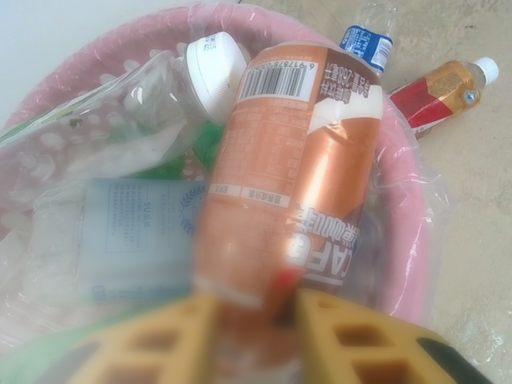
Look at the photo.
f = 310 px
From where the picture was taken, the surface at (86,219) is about 5.0 in away.
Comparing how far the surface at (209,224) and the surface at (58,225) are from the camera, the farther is the surface at (58,225).
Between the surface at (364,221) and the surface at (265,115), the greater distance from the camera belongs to the surface at (364,221).
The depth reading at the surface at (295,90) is 3.8 in.
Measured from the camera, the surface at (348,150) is 3.7 in away.
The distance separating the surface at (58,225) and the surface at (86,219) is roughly 0.5 in.
